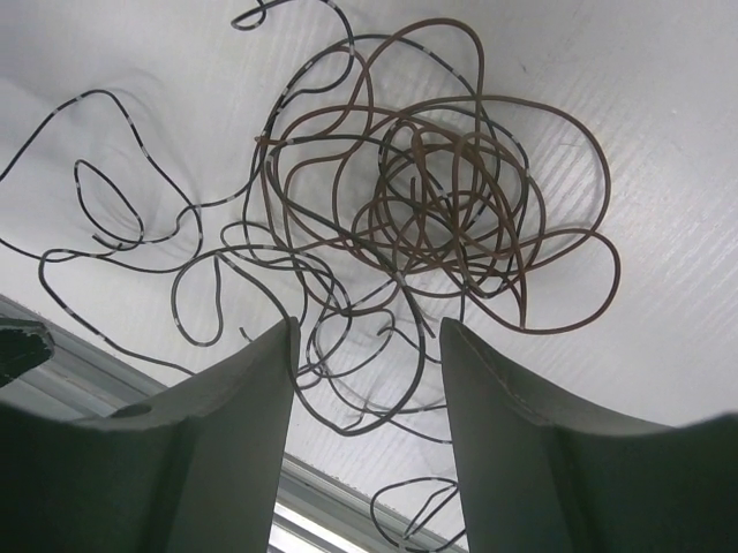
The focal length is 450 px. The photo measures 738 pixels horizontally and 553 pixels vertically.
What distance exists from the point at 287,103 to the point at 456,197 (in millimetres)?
81

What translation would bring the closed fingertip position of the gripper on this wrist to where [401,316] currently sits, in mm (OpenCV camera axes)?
(14, 1, 62)

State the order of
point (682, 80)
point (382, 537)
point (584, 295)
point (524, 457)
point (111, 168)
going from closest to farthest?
point (524, 457) → point (682, 80) → point (584, 295) → point (111, 168) → point (382, 537)

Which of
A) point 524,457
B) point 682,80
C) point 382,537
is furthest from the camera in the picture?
point 382,537

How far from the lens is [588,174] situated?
175mm

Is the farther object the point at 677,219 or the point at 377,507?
the point at 377,507

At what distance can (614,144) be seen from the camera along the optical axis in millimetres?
170

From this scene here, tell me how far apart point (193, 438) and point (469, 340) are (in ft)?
0.253

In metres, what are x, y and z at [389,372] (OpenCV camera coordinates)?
(0.007, 0.048, 0.224)

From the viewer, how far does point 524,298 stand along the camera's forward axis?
19.6cm

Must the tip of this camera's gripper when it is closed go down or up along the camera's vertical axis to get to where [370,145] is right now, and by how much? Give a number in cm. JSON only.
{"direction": "up", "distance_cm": 7.2}

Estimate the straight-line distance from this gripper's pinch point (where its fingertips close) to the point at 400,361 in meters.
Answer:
0.076

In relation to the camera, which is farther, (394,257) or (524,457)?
(394,257)

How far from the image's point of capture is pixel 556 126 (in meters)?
0.173

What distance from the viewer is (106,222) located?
0.226 meters

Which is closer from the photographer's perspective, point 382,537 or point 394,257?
point 394,257

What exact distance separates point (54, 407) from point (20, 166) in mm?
150

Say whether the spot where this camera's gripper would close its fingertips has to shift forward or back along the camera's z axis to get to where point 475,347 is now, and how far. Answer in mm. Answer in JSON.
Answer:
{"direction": "back", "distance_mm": 34}

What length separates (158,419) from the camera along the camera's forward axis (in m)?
0.069

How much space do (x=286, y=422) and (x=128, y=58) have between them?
17.3cm

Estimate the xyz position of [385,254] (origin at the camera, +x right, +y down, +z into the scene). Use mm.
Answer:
(4, -10, 203)

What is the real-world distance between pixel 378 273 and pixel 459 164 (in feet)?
0.195

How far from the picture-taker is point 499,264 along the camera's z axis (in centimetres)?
19.4

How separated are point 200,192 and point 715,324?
228 millimetres

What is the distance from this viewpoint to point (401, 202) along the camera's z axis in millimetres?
194

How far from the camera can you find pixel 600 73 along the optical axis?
0.165 metres

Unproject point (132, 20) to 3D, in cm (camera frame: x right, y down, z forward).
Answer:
(-10.3, -10.8, 19.0)
